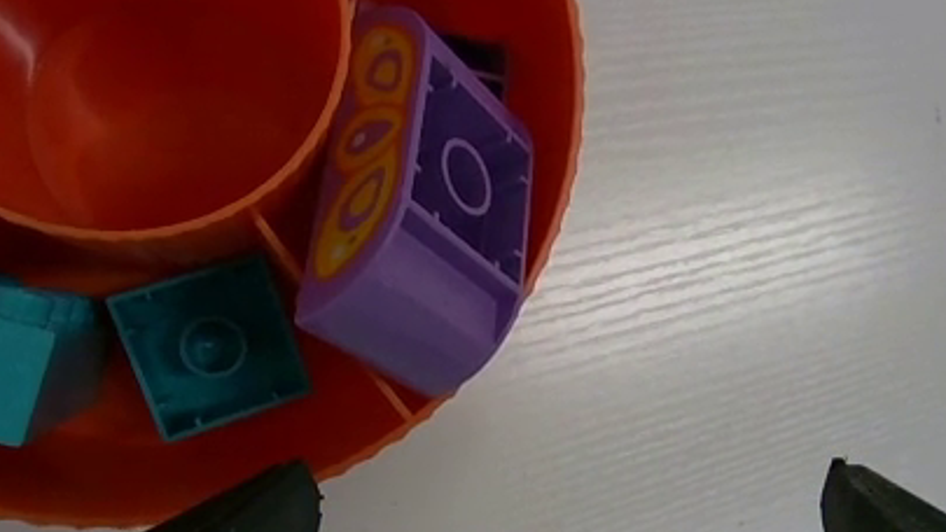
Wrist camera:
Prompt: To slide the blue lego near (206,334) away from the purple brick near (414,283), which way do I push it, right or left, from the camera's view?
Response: left

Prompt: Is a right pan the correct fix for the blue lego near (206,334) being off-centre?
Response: no

